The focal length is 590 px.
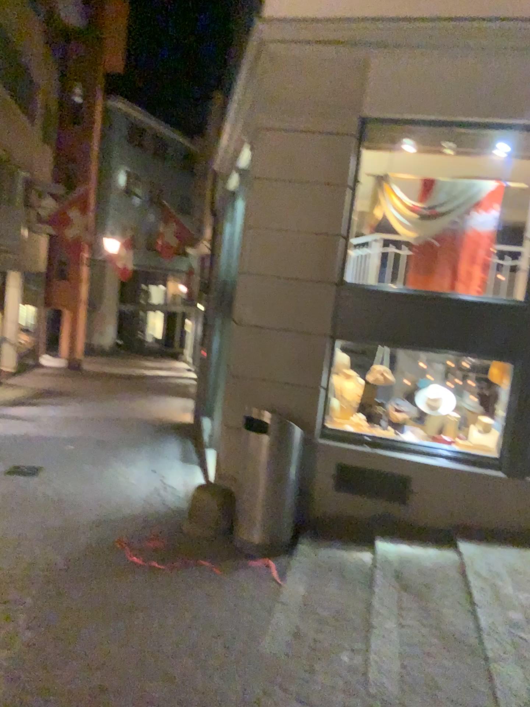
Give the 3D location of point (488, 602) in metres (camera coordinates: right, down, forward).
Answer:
(1.45, 1.65, 3.77)

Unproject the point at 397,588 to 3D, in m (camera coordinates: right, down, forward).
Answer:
(0.92, 1.67, 4.03)

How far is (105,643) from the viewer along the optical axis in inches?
127

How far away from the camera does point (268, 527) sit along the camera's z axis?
4.73m

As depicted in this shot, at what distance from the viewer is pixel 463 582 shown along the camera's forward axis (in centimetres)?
411

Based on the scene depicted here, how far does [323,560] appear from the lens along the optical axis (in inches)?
180

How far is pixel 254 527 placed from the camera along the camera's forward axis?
187 inches

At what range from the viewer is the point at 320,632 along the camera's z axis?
11.2ft

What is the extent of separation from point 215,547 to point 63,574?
118 centimetres

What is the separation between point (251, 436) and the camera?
16.0ft

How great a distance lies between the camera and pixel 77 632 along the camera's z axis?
3.35 metres

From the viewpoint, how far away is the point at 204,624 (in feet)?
11.5

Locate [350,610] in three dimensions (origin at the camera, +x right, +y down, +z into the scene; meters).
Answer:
(0.55, 1.68, 3.71)

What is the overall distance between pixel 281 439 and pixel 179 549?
1.19 metres
